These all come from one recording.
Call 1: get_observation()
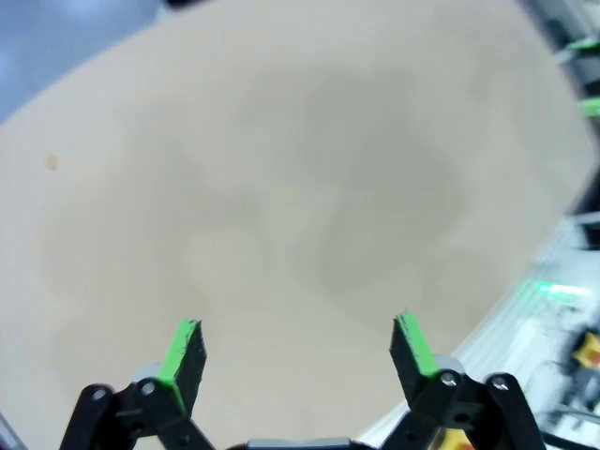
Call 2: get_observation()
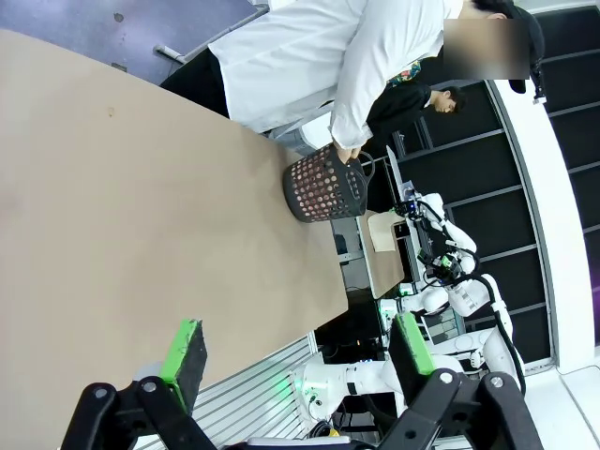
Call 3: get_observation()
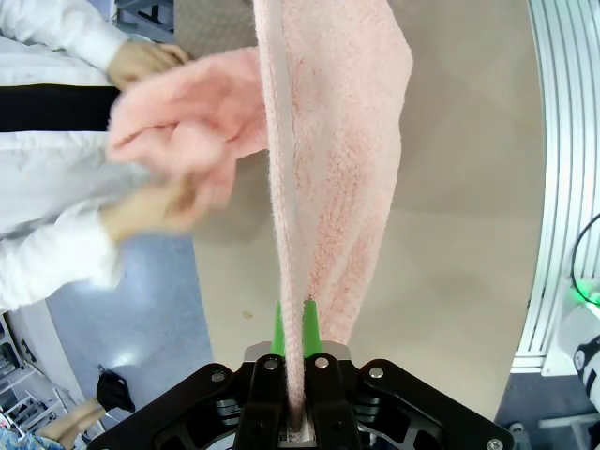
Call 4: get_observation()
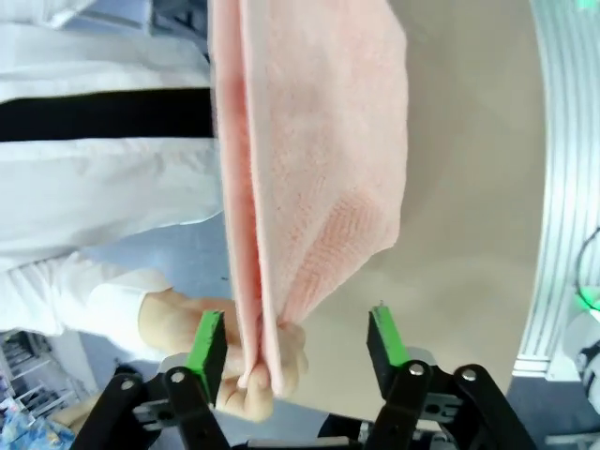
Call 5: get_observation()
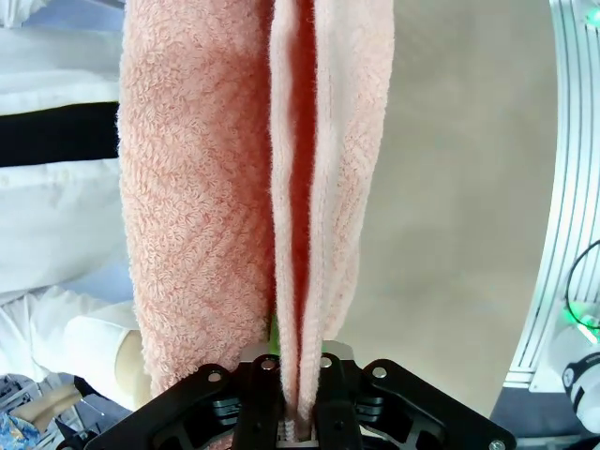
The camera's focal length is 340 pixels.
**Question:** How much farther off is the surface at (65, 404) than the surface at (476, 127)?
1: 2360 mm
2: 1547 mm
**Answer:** 2

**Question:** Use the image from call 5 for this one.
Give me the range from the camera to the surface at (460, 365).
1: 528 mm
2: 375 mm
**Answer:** 1

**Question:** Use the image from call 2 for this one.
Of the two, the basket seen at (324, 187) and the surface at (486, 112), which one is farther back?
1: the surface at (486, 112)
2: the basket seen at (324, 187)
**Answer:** 1

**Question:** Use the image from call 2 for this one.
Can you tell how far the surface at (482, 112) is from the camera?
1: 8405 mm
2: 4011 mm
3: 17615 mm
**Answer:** 2

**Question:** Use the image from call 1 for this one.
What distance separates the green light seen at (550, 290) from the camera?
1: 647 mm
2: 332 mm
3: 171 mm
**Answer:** 1

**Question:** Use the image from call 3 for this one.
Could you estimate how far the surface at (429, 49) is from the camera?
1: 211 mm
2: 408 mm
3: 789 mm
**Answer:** 2

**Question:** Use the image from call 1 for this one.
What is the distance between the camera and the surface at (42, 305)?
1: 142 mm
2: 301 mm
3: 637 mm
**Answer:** 2

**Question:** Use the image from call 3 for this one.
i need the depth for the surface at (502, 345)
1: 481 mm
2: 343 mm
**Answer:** 1

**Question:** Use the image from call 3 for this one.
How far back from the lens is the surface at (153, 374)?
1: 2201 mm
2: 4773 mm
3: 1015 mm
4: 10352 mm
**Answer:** 1

